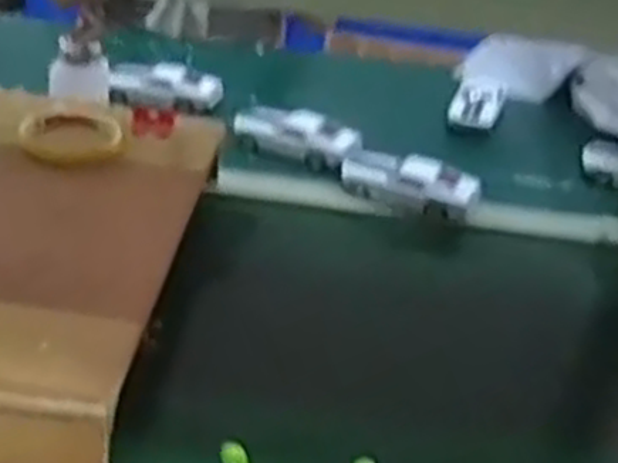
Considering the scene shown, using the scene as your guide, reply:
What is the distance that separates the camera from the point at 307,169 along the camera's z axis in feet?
3.388

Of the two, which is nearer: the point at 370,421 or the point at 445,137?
the point at 370,421

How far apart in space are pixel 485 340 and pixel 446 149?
0.776 ft

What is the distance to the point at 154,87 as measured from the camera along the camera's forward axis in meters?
1.130

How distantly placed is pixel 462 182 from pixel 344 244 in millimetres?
146

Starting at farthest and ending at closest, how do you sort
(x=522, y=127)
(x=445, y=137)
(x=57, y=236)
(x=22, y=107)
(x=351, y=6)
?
1. (x=522, y=127)
2. (x=445, y=137)
3. (x=22, y=107)
4. (x=57, y=236)
5. (x=351, y=6)

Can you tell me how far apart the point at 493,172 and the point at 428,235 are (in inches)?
4.78

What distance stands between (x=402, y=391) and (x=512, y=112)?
44.0cm

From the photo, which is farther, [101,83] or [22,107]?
[101,83]

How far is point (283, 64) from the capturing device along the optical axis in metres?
1.295

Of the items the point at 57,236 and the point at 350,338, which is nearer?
the point at 57,236

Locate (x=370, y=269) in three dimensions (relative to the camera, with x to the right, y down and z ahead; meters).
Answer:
(0.063, 0.039, 1.053)

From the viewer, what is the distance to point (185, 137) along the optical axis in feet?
3.096

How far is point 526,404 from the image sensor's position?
994 mm

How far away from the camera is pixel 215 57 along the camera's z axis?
4.309 ft

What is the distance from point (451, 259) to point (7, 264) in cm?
47.6

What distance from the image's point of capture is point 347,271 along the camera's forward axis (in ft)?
3.449

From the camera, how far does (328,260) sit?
3.453ft

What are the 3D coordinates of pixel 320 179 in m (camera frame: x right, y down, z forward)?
(0.011, -0.051, 1.018)

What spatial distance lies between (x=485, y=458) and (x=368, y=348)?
157mm

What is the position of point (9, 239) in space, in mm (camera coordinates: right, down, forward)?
(-226, 6, 766)

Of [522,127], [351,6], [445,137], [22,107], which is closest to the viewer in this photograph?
[351,6]

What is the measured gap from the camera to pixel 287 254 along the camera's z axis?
104.7cm
